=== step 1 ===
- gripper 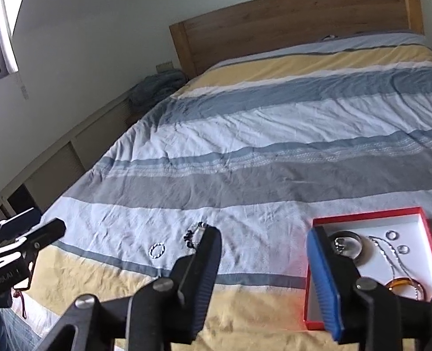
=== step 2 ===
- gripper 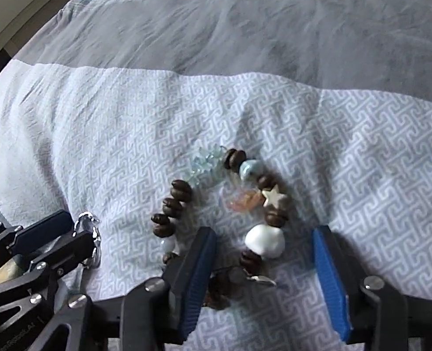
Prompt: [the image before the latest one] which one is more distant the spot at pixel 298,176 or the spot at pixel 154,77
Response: spot at pixel 154,77

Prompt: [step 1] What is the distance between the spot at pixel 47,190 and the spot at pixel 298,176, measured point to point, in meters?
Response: 1.503

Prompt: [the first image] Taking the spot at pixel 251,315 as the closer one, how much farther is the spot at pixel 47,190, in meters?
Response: 1.068

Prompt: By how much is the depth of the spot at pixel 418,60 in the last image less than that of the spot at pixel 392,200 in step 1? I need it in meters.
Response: 0.328

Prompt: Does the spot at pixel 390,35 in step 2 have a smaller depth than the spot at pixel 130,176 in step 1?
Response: Yes

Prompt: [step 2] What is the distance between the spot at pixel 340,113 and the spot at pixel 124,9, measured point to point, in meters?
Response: 0.364

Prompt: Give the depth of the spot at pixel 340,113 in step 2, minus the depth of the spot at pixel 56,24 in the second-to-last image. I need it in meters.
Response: -1.268

